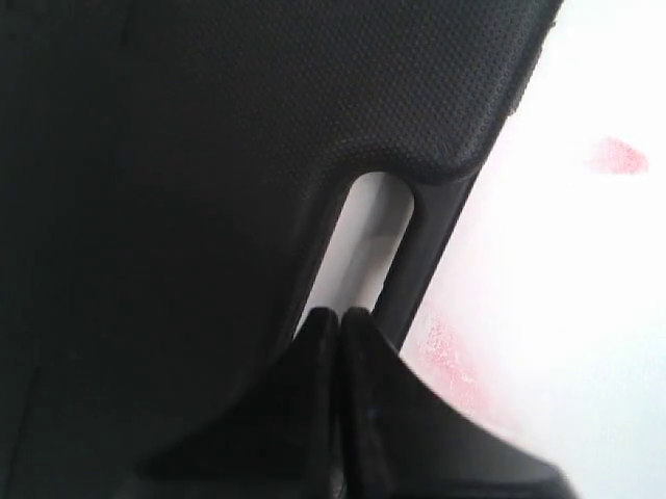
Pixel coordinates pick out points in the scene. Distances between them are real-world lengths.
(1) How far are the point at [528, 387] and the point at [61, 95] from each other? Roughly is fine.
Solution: About 0.20 m, straight-line.
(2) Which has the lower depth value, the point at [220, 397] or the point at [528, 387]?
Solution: The point at [220, 397], it seems.
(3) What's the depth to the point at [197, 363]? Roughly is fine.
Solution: I'd estimate 0.17 m.
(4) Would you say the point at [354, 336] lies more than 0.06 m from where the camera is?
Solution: yes
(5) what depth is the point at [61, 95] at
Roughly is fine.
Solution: Roughly 0.16 m.
